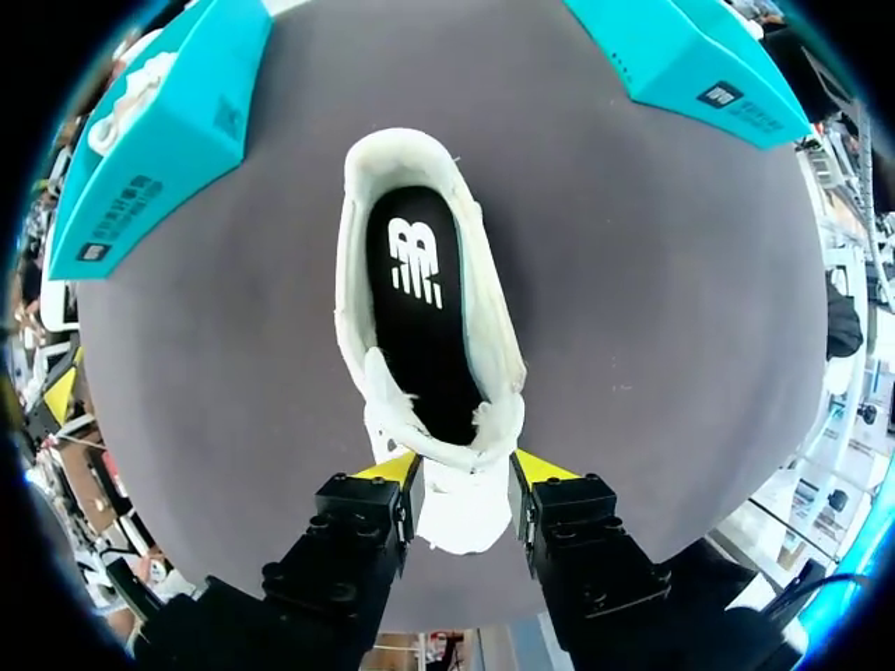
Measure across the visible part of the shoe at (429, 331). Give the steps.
True size ≈ 7.6 cm
Edge pixels: (343, 356), (507, 309)
Size in pixels = √((507 − 343)² + (356 − 309)²) = 171 px
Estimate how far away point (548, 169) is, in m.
0.211
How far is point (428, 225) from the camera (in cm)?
16.9
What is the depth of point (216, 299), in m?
0.202
